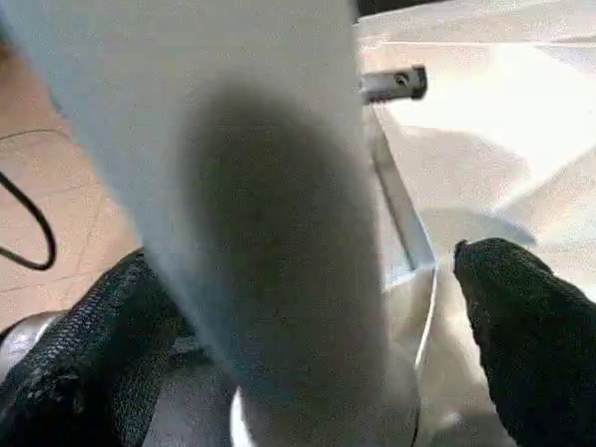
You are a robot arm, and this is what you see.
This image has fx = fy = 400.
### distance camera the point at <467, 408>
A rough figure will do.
15cm.

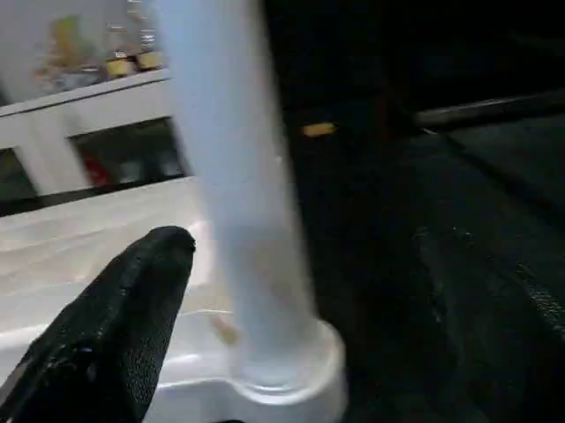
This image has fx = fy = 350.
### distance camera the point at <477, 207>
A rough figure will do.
33cm.

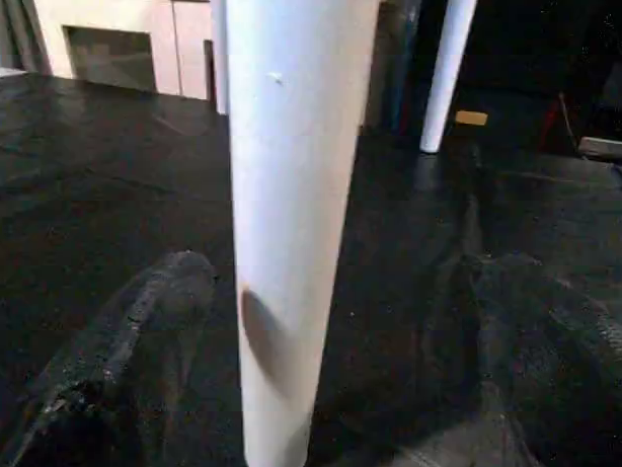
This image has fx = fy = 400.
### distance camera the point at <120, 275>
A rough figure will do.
26cm.

